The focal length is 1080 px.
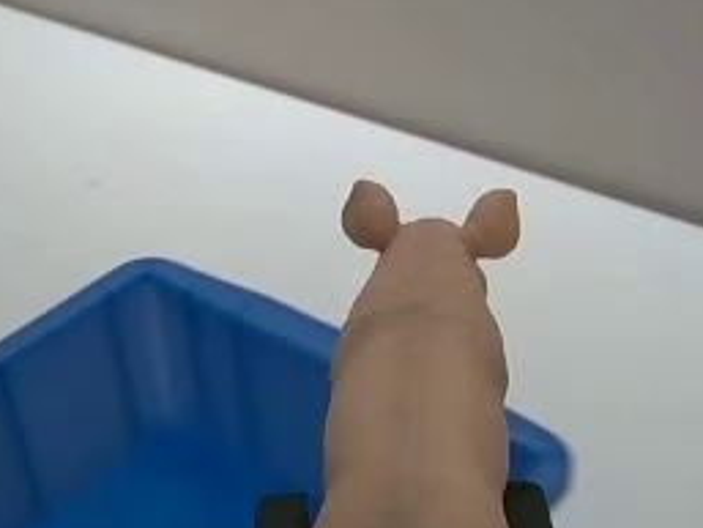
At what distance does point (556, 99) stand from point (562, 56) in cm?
2.4

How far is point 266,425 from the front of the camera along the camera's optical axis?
0.376m

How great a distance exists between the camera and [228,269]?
19.77 inches

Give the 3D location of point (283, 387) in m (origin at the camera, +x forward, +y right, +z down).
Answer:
(0.361, -0.023, 0.041)

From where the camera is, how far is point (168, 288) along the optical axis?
0.375 m

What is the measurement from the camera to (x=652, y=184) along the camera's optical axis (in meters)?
0.525

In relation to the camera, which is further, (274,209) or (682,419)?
(274,209)

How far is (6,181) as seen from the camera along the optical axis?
57.5 centimetres

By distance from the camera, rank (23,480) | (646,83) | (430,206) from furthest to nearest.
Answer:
(430,206) > (646,83) > (23,480)

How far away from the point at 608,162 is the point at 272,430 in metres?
0.247

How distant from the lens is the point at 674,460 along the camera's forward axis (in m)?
0.392

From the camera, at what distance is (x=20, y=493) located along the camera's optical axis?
36.2 centimetres

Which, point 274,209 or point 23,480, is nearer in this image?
point 23,480

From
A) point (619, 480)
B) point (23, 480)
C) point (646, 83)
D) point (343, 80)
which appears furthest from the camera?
point (343, 80)

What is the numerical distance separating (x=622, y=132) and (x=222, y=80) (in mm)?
256

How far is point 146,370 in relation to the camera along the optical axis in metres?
0.393

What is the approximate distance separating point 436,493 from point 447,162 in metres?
0.425

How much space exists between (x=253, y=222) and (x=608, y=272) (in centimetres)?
17.3

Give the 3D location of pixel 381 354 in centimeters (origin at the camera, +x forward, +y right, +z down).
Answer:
(17.4, 0.5, 1.4)

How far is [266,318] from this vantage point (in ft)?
1.165

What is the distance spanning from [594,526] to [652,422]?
5.8 centimetres

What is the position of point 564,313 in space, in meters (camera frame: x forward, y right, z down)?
(0.465, 0.092, 0.021)

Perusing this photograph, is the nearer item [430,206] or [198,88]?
[430,206]
